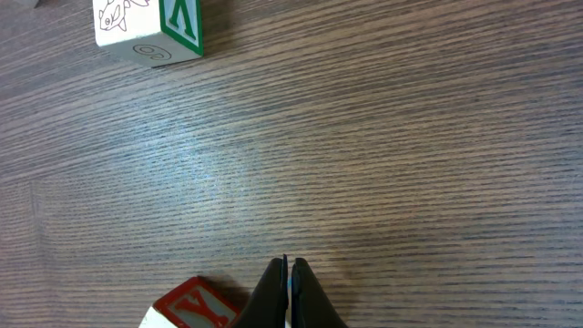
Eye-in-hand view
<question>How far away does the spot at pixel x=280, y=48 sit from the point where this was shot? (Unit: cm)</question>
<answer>12.7 centimeters</answer>
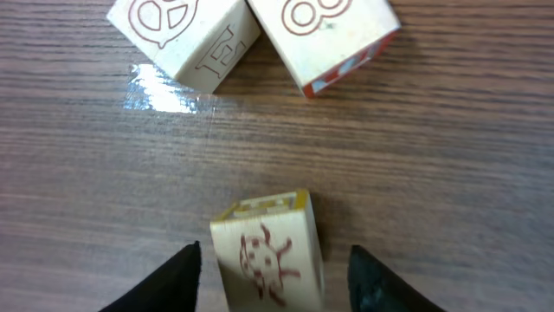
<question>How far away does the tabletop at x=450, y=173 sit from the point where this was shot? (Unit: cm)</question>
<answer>10.0 centimeters</answer>
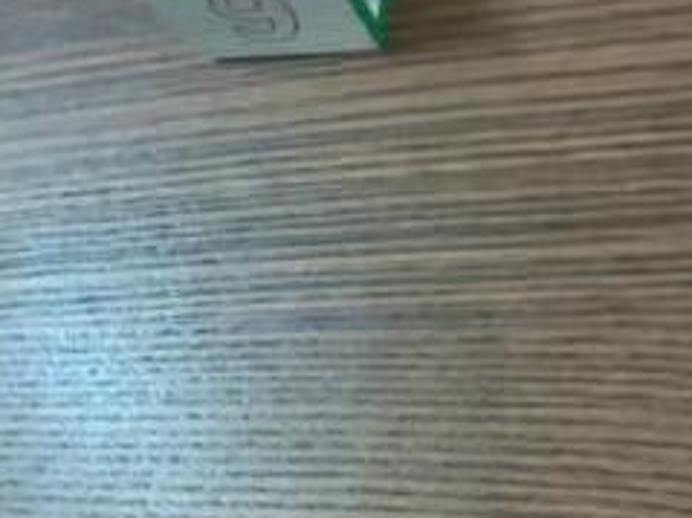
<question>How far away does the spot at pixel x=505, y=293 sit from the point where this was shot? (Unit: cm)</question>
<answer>13.4 centimeters</answer>
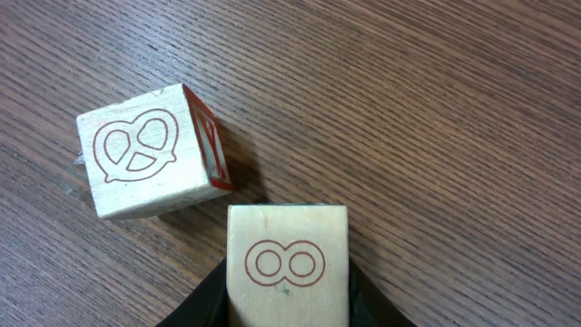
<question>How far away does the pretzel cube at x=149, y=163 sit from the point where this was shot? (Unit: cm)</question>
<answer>7.5 centimeters</answer>
